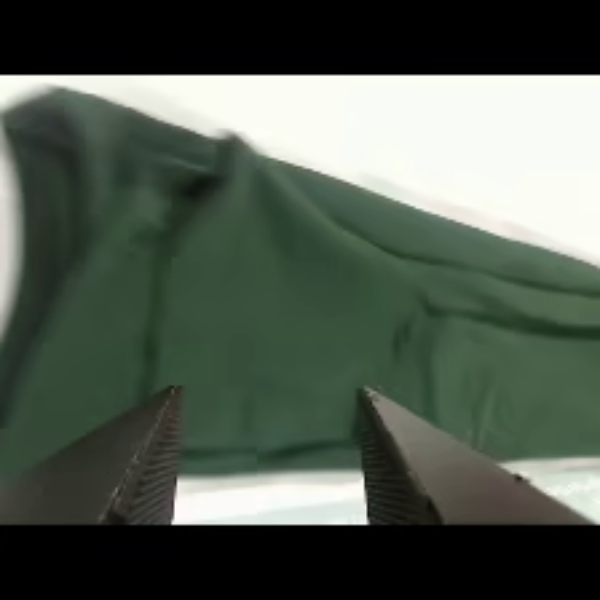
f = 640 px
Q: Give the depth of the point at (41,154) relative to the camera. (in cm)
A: It's 27.7 cm away.
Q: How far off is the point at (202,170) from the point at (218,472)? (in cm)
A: roughly 16.2 cm
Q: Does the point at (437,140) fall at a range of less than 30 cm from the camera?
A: No
